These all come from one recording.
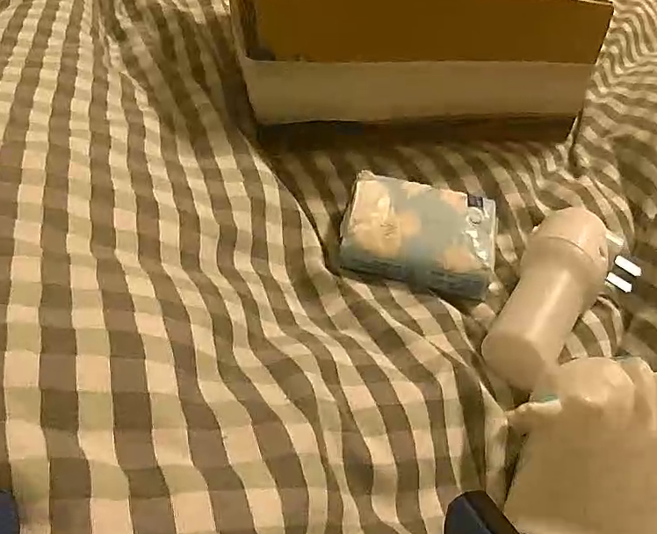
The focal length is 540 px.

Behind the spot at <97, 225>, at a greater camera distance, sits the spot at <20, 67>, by 0.046 metres.
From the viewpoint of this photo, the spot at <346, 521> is 0.143 metres away.
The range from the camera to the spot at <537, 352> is 0.204 metres.
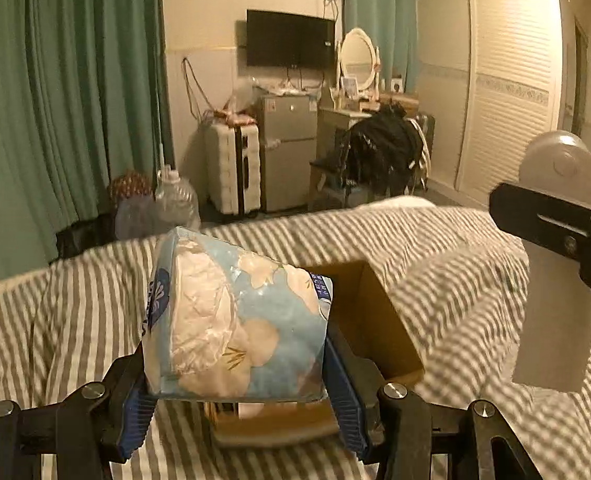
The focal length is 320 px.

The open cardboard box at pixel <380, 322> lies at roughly 0.388 metres from the camera.
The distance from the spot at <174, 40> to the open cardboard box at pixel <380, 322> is 2.185 metres.
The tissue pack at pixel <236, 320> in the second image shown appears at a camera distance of 0.077 metres.
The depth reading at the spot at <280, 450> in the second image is 0.304 metres.
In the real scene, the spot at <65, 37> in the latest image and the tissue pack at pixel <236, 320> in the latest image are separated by 2.348 metres, point to point.
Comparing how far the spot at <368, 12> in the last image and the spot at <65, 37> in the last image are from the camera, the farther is the spot at <368, 12> in the last image.
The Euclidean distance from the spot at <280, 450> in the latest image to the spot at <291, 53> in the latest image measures 2.424 metres.
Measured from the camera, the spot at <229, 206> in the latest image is 2.048 metres away.
